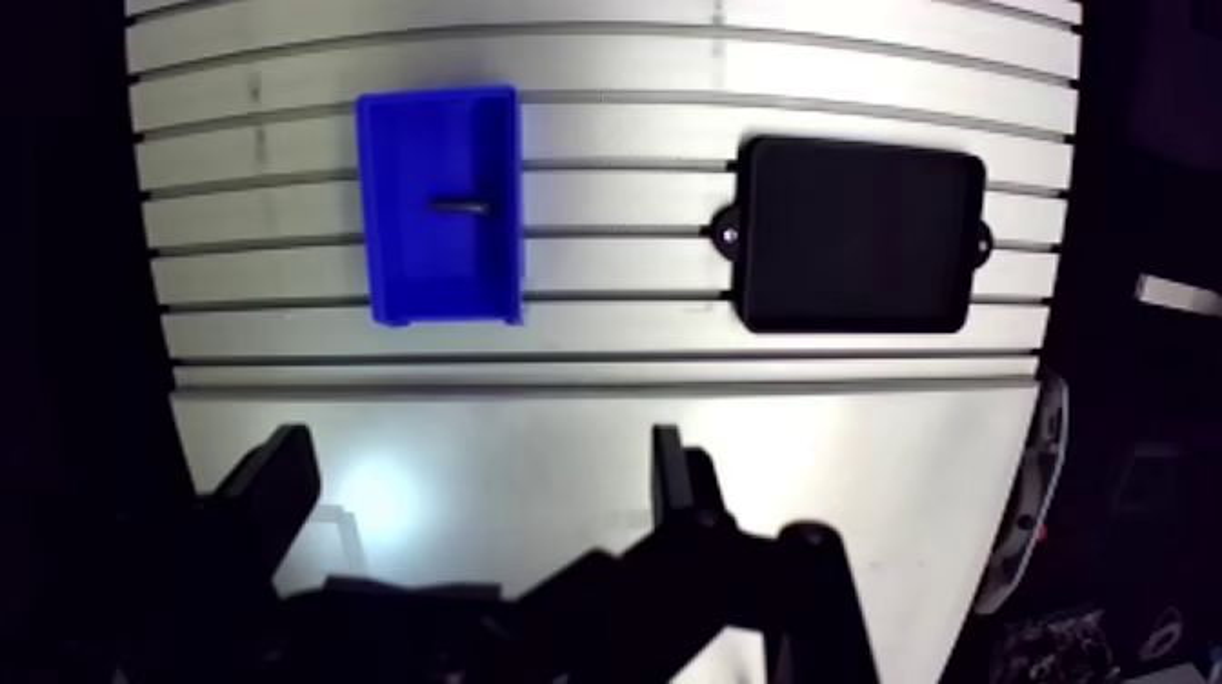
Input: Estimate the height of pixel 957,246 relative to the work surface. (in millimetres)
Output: 0 millimeters.
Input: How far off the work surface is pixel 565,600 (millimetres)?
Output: 429 millimeters.
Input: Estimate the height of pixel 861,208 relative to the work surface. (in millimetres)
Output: 0 millimeters.
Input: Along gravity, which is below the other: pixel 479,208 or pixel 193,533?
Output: Pixel 479,208.
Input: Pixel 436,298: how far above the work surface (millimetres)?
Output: 21 millimeters.
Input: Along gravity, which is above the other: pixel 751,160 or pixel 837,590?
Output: Pixel 837,590.
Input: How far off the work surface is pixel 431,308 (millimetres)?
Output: 29 millimeters.
